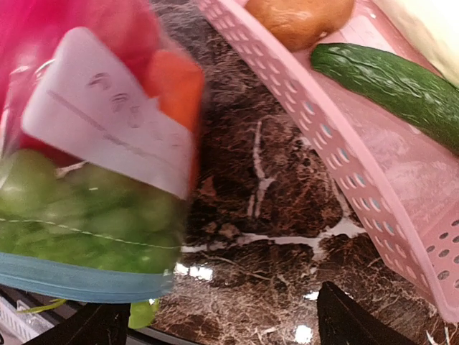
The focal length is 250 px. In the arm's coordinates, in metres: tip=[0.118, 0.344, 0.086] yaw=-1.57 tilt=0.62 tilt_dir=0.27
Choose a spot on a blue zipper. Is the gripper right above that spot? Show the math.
Blue zipper: at (109, 292)
Spot straight below the gripper: (243, 261)
Error right in the image ~ -0.027 m
Error up in the image ~ 0.011 m (as if seen from straight overhead; perspective puts the point's pixel below the landing spot)
Image right, in the arm's axes = (cos(yaw), sin(yaw)) = (cos(-1.57), sin(-1.57)) = (0.001, -1.000)
Image up, in the arm's axes = (-sin(yaw), cos(yaw)) = (1.000, 0.001)
Move = error right * image right + error up * image up = -0.027 * (0.001, -1.000) + 0.011 * (1.000, 0.001) = (0.011, 0.027) m
Target = tip + move = (0.118, 0.344) + (0.011, 0.027) = (0.129, 0.371) m
Length of the move = sqrt(0.011**2 + 0.027**2) = 0.029 m
Lined up (within 0.02 m)? 0.029 >= 0.02, so no
